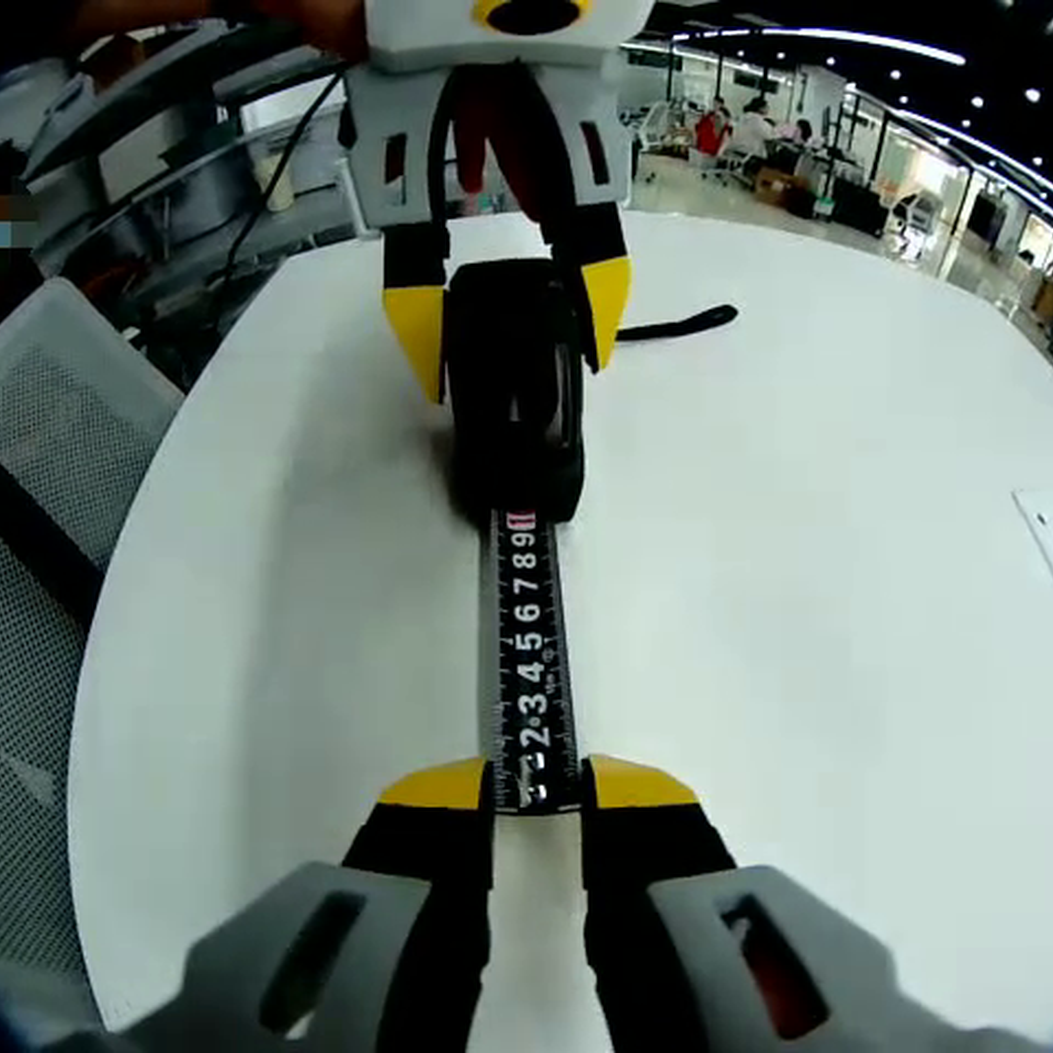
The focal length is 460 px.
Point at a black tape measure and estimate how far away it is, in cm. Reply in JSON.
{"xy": [531, 718], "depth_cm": 12.3}
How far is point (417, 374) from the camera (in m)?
0.156
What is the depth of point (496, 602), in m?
0.147
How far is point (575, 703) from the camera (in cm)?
14.3
